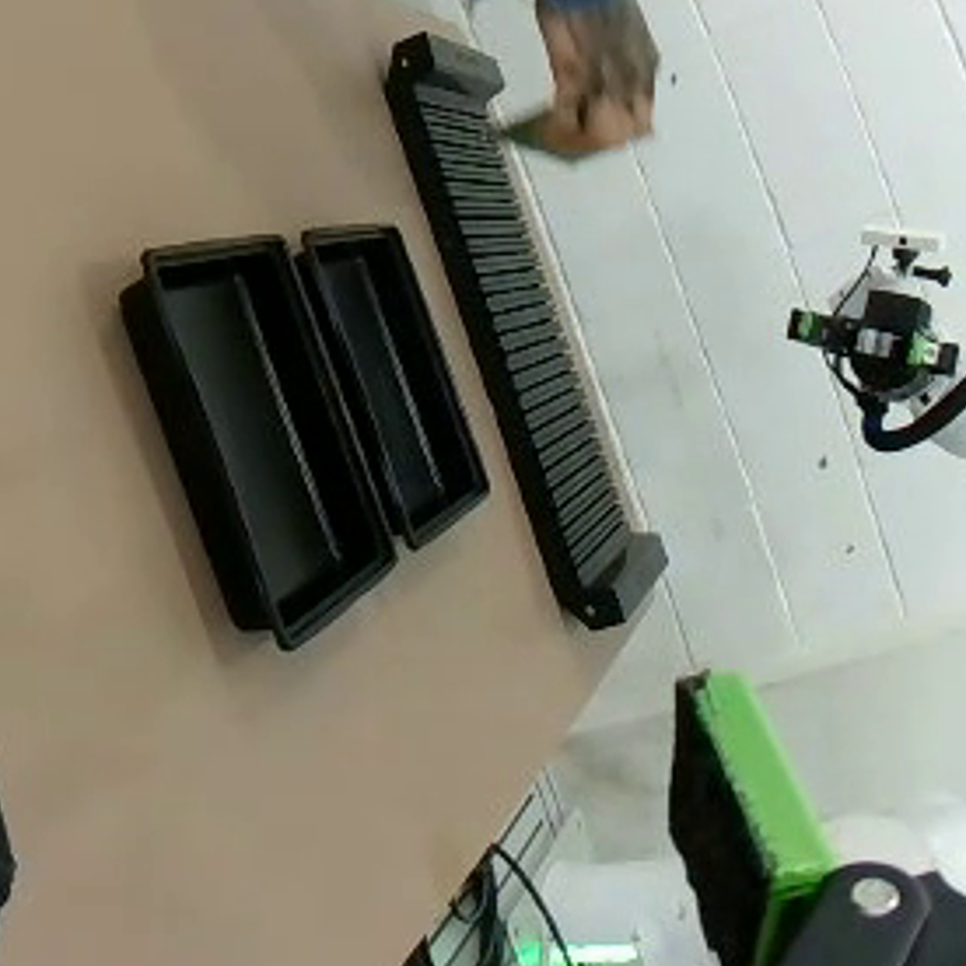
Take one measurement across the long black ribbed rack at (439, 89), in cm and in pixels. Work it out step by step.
Physical span ≈ 48.0 cm
Opposite edges: (427, 37), (624, 617)
Span in the image = √((624 - 427)² + (617 - 37)²) = 613 px
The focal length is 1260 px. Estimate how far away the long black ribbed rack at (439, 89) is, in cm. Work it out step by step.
Depth = focal length · physical span / span in the image = 1260 · 48.0 / 613 = 98.7 cm
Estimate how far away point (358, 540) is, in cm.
66.6
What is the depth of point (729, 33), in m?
2.006
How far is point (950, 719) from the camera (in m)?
1.952
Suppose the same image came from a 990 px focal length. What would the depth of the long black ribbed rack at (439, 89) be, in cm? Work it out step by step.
Depth = focal length · physical span / span in the image = 990 · 48.0 / 613 = 77.5 cm
